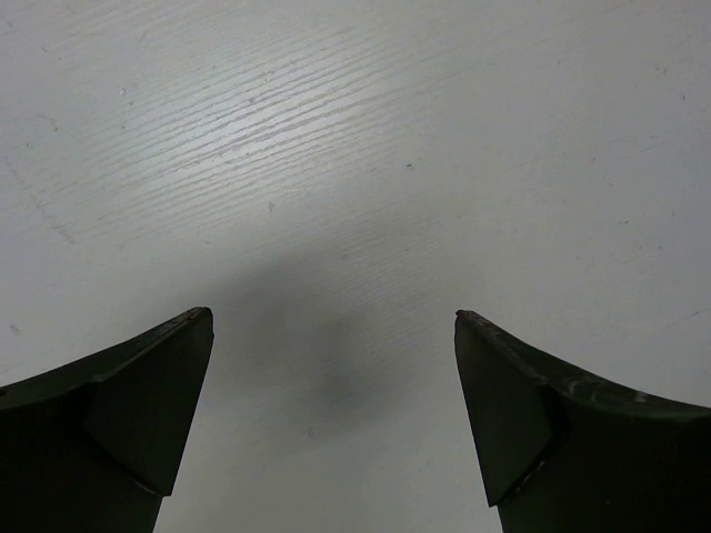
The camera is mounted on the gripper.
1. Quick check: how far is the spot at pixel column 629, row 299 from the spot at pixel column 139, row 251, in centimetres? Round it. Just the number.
34
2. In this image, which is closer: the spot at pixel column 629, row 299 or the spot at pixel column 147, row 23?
spot at pixel column 147, row 23
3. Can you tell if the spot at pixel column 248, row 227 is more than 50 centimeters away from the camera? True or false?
False.
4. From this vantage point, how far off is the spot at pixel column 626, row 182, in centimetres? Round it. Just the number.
30
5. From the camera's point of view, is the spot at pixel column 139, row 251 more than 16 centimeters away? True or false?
True.
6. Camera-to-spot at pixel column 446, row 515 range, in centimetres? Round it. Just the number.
32
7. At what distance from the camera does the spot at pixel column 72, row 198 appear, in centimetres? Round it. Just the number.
25
